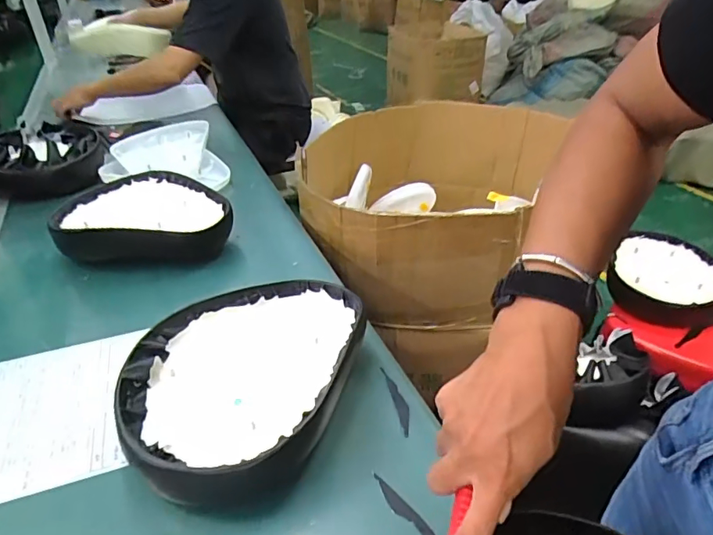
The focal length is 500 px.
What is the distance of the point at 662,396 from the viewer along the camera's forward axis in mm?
889

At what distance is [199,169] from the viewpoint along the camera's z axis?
3.588 ft

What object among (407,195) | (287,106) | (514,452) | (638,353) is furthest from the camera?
(287,106)

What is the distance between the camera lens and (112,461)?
498 mm

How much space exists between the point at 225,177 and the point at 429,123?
639mm

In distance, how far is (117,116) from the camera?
1445 mm

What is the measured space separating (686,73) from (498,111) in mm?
1282

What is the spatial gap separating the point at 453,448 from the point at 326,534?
0.19 m

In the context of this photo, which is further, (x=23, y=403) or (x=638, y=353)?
(x=638, y=353)

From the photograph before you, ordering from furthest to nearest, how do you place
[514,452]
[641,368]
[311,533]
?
[641,368] → [311,533] → [514,452]

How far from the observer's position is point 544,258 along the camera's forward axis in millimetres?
324

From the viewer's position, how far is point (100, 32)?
1537 mm

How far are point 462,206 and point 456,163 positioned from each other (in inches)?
8.74

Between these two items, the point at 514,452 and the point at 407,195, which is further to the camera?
the point at 407,195

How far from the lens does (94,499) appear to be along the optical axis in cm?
46.8

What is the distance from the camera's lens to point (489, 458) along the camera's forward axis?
0.30m

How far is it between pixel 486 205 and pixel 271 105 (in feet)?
2.56

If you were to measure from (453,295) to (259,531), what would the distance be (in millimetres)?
543

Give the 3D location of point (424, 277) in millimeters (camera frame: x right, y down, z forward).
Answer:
(116, 17, 860)

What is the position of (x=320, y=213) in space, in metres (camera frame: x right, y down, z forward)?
(-0.062, -0.094, 0.867)

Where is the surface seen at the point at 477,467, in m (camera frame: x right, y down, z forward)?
(0.073, 0.120, 0.301)

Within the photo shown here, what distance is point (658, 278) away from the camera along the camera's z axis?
1.06 meters

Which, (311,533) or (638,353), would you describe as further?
(638,353)
